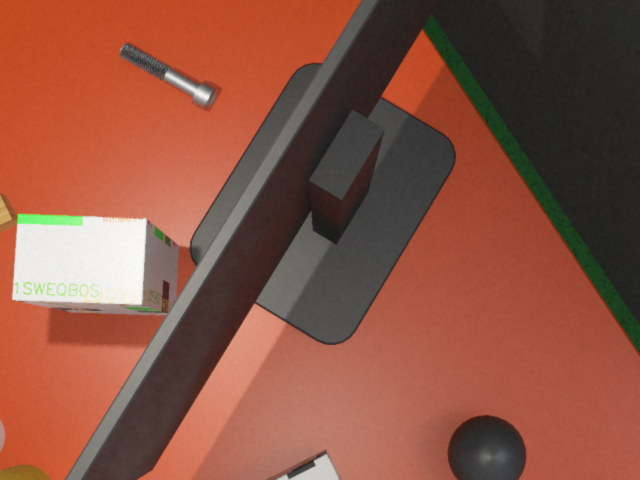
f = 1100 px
how far is the bolt at pixel [171, 77] from the box at pixel [95, 265] in real life
Answer in inches. Answer in JSON.
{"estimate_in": 9.9}
Figure out the depth difference between the ball at pixel [486, 450] and the closer monitor at pixel [269, 218]
Answer in inches. Answer in JSON.
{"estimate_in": 10.3}
Distance of the bolt at pixel [171, 77] from the lens? Answer in inches. Answer in JSON.
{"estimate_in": 39.2}
Compared with the box at pixel [95, 265], is the point at [75, 209] farther from the camera? Answer in JSON.
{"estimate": true}
Quick one: how much further out is the point at [503, 128] than the point at [535, 83]? Answer in inches. Answer in JSON.
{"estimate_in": 9.2}
Estimate depth: the point at [335, 479]. Answer in inches. Answer in JSON.
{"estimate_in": 36.1}
The point at [537, 21] vs the point at [130, 379]: is the first one nearer the camera? Answer in JSON.
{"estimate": false}
